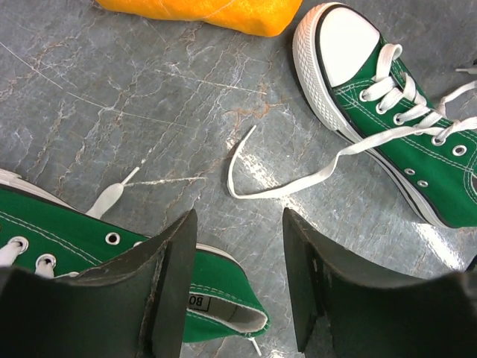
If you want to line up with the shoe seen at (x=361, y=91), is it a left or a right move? right
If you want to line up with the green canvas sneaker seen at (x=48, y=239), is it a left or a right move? left
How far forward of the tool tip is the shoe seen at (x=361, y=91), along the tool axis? approx. 120 mm
